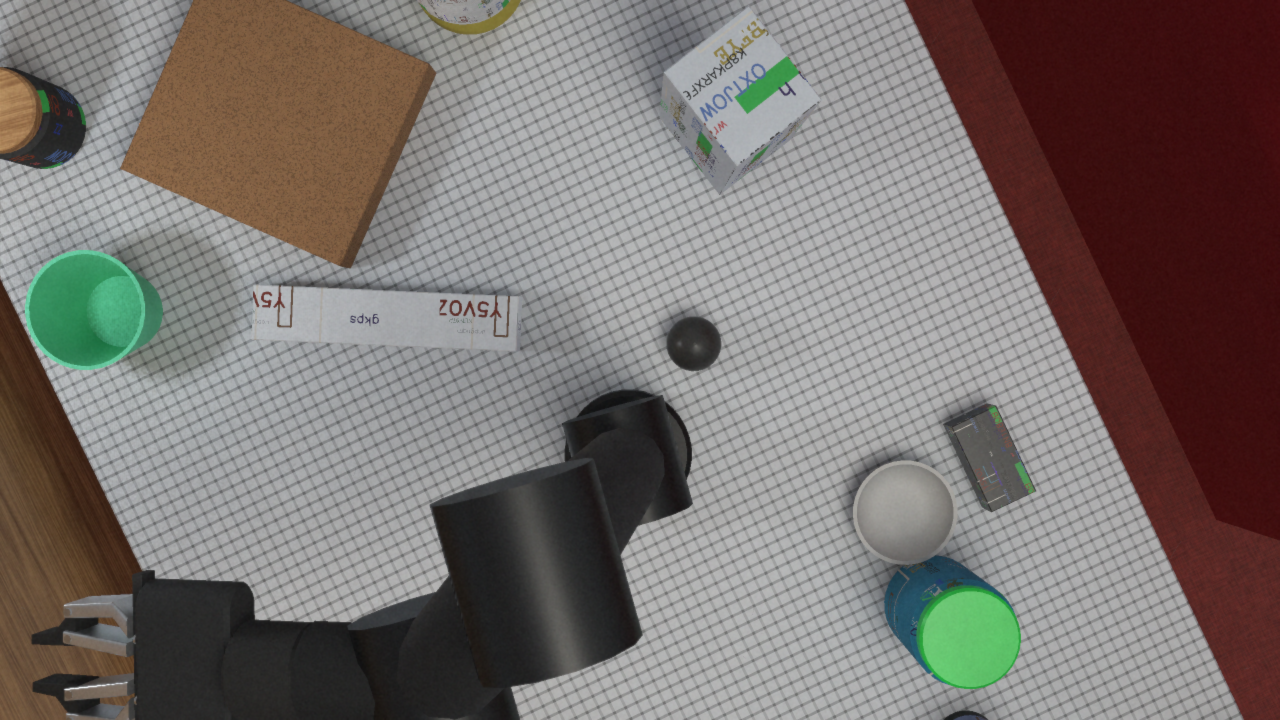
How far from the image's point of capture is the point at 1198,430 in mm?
1771

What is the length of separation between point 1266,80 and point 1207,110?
0.433ft

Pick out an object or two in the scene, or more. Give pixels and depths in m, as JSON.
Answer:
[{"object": "bowl", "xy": [905, 512], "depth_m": 1.173}]

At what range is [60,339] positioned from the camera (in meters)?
1.119

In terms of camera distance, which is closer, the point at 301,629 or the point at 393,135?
the point at 301,629

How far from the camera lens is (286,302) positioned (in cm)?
113.9

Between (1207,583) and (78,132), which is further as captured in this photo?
(1207,583)

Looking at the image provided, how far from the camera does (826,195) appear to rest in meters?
1.172

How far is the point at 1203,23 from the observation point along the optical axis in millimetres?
1275

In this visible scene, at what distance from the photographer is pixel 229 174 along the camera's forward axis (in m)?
1.129

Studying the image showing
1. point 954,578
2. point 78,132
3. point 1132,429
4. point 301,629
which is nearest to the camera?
point 301,629

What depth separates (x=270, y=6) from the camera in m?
1.126

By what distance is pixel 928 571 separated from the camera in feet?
3.652

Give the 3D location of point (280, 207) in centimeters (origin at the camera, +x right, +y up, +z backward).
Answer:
(-27.3, 11.6, -112.9)

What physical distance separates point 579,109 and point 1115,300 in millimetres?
938

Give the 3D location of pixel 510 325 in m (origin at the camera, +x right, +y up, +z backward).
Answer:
(-0.099, 0.026, -1.139)

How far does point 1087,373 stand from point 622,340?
893mm

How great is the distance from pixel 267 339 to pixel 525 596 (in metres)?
0.583
